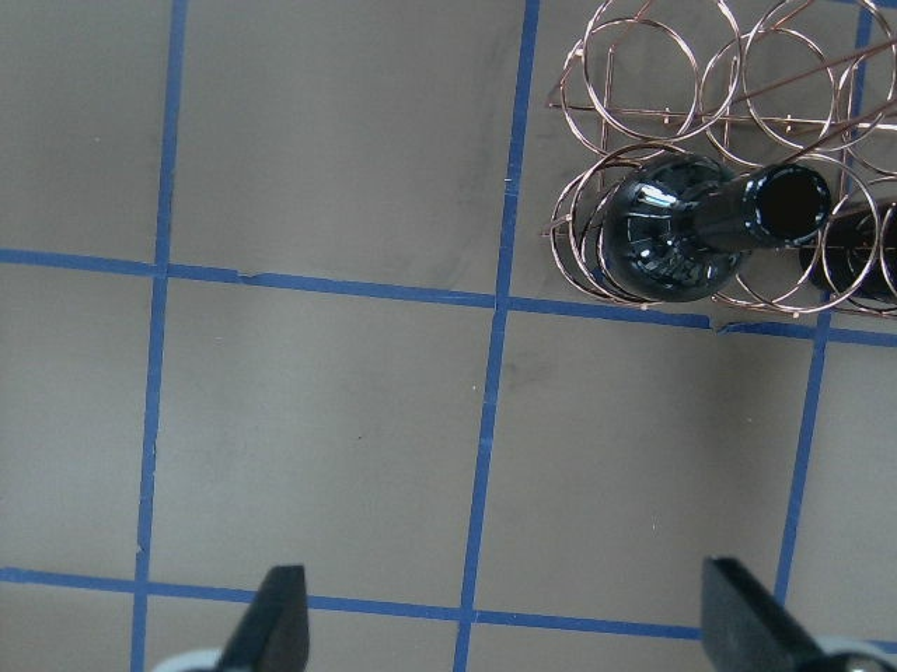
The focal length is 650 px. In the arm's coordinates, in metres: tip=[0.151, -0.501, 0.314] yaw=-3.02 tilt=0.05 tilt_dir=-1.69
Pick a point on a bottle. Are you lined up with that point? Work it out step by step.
Bottle: at (683, 223)
Going straight down, the gripper lands at: (464, 397)
Error right in the image ≈ 0.090 m
Error up in the image ≈ 0.100 m
Image right, in the arm's axes = (cos(yaw), sin(yaw)) = (cos(-3.02), sin(-3.02)) = (-0.993, -0.121)
Image up, in the arm's axes = (-sin(yaw), cos(yaw)) = (0.121, -0.993)
Move = error right · image right + error up · image up = 0.090 · (-0.993, -0.121) + 0.100 · (0.121, -0.993) = (-0.077, -0.110) m
Target = tip + move = (0.151, -0.501) + (-0.077, -0.110) = (0.074, -0.611) m
Length of the move = √((-0.077)² + (-0.110)²) = 0.134 m
Lined up (within 0.02 m)? 0.134 ≥ 0.02, so no
